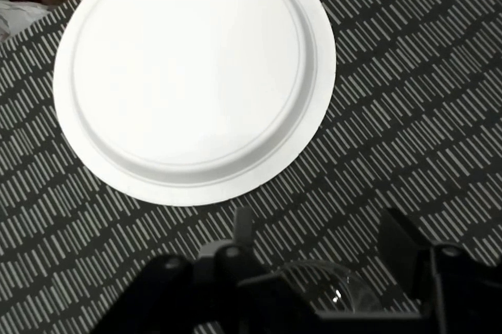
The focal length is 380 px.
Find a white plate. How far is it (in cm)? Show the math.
Location: (195, 78)
Endpoints: (55, 102), (328, 102)
Size in the image = 328 - 55 = 273 px
Real size ≈ 24.7 cm
Distance from the camera = focal length × real size / size in the image = 380 × 24.7 / 273 = 34.4 cm
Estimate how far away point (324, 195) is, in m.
0.313
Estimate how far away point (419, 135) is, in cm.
31.2
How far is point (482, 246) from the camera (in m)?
0.290
